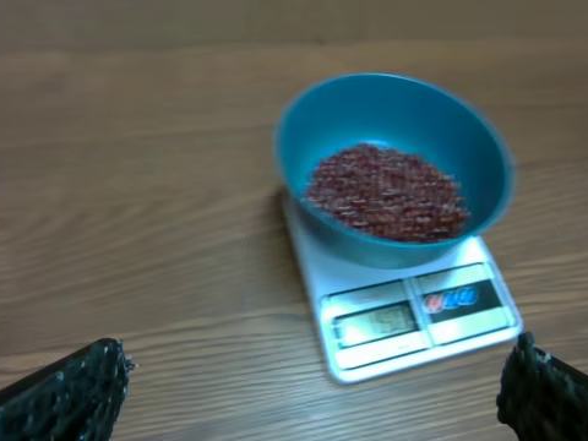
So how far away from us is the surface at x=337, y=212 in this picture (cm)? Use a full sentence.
Along the camera's viewing axis, the surface at x=337, y=212 is 30.2 centimeters out.
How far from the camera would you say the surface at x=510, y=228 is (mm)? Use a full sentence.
The camera sees the surface at x=510, y=228 at a depth of 368 millimeters.
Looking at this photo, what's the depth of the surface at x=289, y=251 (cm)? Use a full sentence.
The surface at x=289, y=251 appears at a camera distance of 34.3 centimeters.
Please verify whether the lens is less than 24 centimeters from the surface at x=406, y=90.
no
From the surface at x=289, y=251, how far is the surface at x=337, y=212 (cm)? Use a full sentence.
The Euclidean distance from the surface at x=289, y=251 to the surface at x=337, y=212 measures 6.4 centimeters.
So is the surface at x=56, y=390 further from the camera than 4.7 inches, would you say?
no
